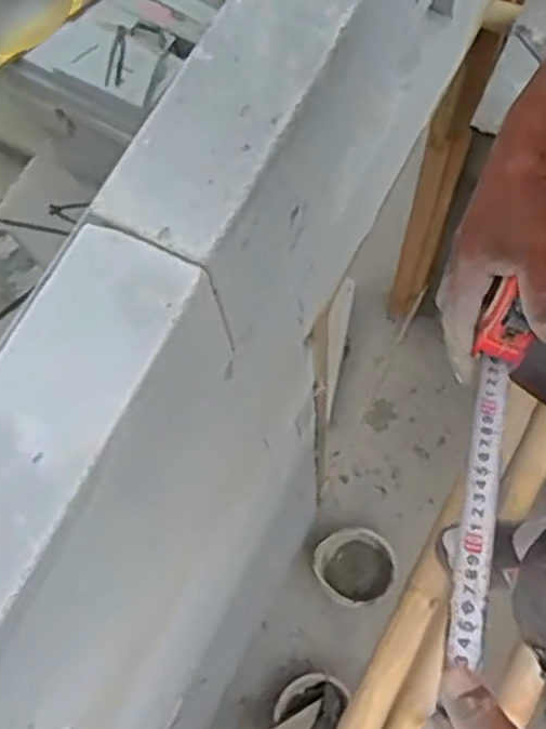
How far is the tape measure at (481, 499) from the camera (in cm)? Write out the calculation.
Edges: (514, 277), (450, 664)
Real span ~ 23.7 cm
Span in the image = sqrt((514 - 450)**2 + (664 - 277)**2) = 392 px
Focal length ~ 800 px
Distance from the camera = focal length * real span / span in the image = 800 * 23.7 / 392 = 48.4 cm
